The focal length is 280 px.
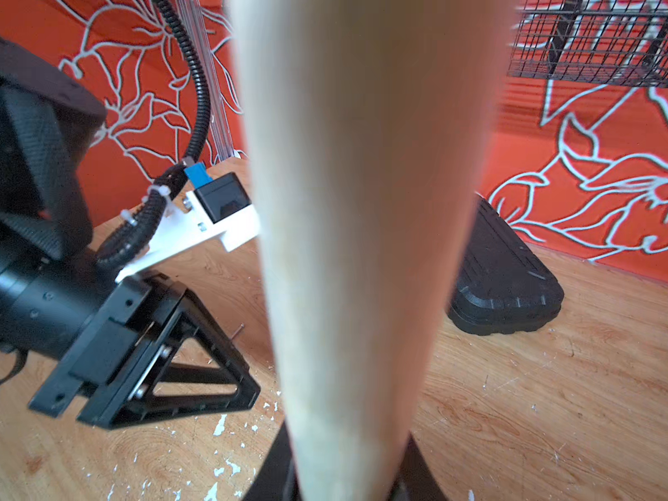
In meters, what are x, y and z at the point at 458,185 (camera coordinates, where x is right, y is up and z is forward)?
(0.021, 0.010, 0.046)

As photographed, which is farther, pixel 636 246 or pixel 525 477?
pixel 636 246

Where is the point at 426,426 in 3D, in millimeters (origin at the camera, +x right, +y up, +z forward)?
(100, -176, 301)

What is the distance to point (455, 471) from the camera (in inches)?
10.71

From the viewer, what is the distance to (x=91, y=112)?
0.545ft

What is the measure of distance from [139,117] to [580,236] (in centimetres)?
90.7

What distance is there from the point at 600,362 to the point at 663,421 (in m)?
0.07

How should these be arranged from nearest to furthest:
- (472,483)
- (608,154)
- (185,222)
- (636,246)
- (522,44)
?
(185,222) → (472,483) → (522,44) → (608,154) → (636,246)

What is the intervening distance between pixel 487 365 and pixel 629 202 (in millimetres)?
349

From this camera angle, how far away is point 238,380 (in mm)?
210

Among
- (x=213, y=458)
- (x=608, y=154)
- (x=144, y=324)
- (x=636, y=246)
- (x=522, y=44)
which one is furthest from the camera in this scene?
(x=636, y=246)

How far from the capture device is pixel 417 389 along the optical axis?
6.3 cm

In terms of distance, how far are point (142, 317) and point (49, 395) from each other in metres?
0.05

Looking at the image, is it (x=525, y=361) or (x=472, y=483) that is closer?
(x=472, y=483)

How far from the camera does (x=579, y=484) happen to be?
261mm

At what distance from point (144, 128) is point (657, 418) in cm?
94.5

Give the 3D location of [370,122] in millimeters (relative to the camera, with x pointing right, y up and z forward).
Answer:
(5, 16, 38)

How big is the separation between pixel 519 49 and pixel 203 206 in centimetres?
46.1

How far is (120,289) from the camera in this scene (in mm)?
155

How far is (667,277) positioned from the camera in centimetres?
45.0

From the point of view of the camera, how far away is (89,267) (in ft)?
0.57

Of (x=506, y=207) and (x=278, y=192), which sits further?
(x=506, y=207)

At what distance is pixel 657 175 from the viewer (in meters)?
0.39
